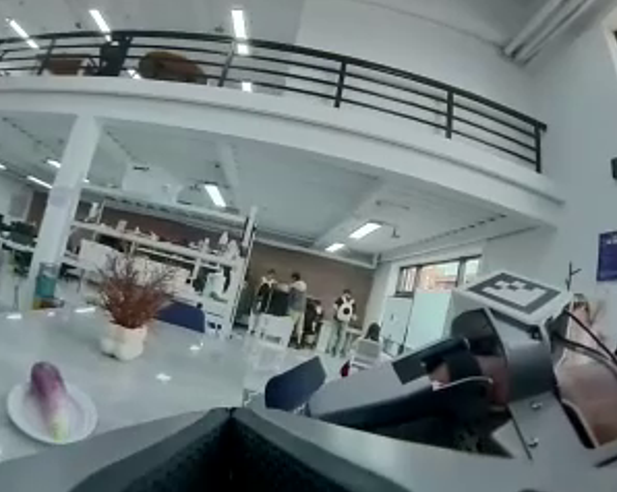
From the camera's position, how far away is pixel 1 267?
4.181ft

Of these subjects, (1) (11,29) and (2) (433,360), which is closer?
(2) (433,360)

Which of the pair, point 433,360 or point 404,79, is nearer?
point 433,360

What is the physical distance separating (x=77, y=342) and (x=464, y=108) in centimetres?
444.9

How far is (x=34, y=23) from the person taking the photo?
464.6 centimetres

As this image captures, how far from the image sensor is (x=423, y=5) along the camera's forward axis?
12.889ft

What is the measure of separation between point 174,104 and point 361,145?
1.986 m

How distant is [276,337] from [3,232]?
20.295 feet

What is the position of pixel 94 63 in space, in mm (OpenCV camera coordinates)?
(-2810, -2646, 3329)

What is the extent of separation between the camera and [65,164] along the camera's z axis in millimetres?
2706

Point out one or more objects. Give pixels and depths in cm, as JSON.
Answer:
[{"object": "eggplant", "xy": [48, 393], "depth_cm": 31.0}]

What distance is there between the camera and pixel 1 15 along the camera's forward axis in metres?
4.041

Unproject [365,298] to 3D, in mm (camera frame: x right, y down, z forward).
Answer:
(1344, 1217, 7420)

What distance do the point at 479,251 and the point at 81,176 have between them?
19.261ft

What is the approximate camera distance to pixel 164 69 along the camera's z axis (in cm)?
342.4

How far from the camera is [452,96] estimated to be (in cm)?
364.4

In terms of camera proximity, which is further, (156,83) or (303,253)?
(303,253)

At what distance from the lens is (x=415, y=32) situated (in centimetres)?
394.1
